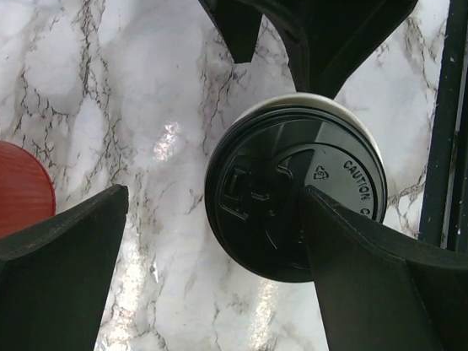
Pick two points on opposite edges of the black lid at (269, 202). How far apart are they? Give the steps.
Real size ≈ 8.3 cm
Edge pixels: (220, 243), (359, 129)
Size in the image = √((359 - 220)² + (243 - 129)²) = 180 px
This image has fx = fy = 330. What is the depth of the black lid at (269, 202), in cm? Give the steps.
Distance from the camera = focal length × real size / size in the image = 330 × 8.3 / 180 = 15.2 cm
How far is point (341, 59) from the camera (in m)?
0.165
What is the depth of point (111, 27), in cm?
27.7
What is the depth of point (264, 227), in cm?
14.8
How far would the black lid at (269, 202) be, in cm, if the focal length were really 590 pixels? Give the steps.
Distance from the camera = focal length × real size / size in the image = 590 × 8.3 / 180 = 27.2 cm
